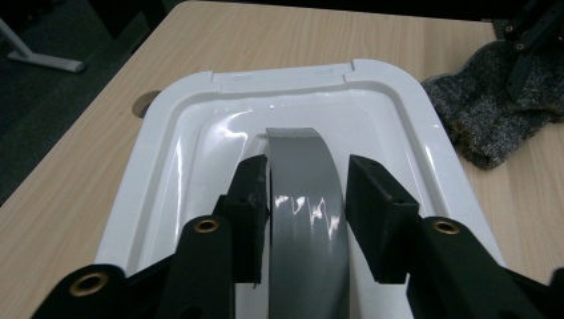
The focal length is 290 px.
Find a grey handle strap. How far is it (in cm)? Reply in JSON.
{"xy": [306, 200], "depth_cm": 8.8}
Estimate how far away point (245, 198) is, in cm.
7.4
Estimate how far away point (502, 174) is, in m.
0.28
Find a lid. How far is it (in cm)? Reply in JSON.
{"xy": [165, 153], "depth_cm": 16.5}
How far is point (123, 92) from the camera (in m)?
0.39
